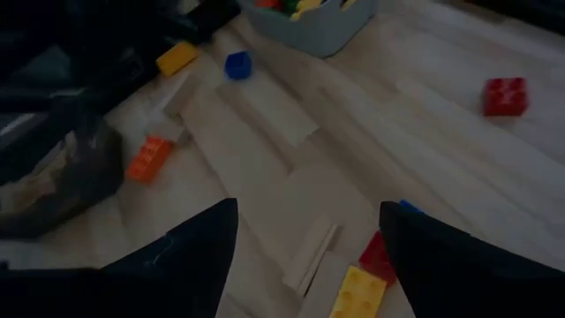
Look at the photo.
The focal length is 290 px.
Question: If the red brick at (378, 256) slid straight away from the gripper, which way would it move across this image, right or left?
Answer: right

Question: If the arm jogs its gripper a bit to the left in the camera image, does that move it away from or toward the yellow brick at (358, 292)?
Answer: away from

